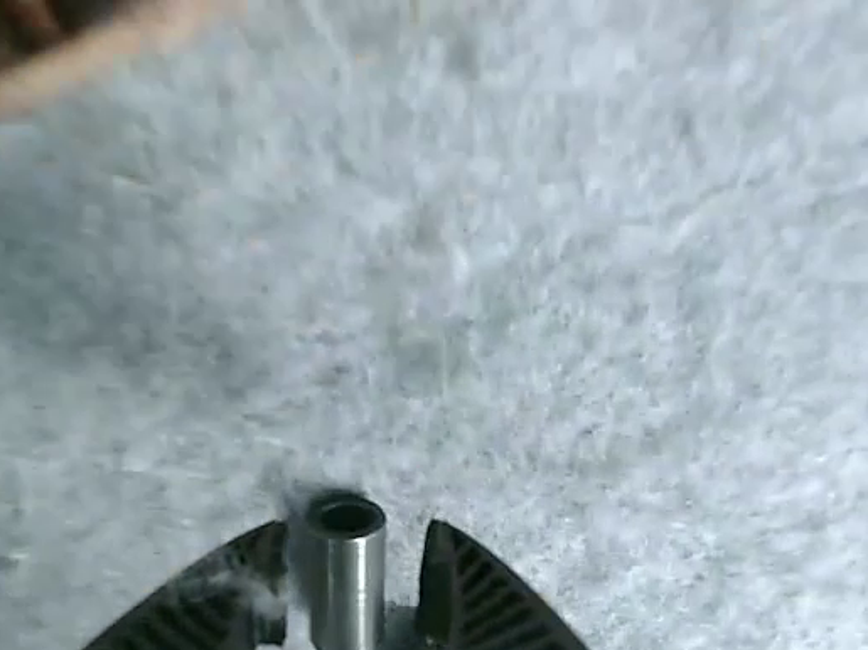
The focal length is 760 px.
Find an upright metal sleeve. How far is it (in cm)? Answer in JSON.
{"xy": [346, 573], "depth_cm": 16.9}
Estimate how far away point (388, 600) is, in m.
0.187
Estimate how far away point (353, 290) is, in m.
0.158
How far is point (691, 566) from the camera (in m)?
0.181
